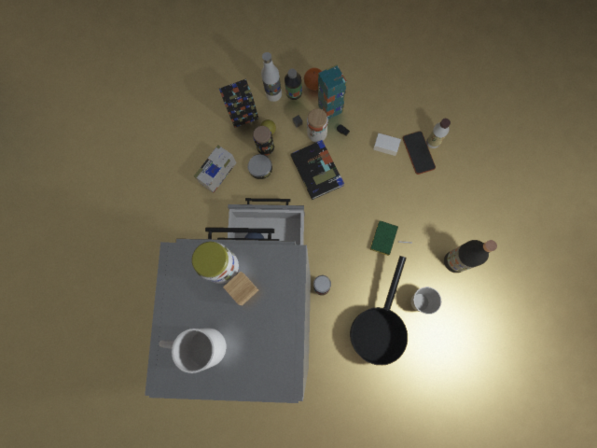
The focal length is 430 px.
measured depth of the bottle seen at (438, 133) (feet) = 5
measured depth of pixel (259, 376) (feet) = 3
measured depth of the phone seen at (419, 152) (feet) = 5
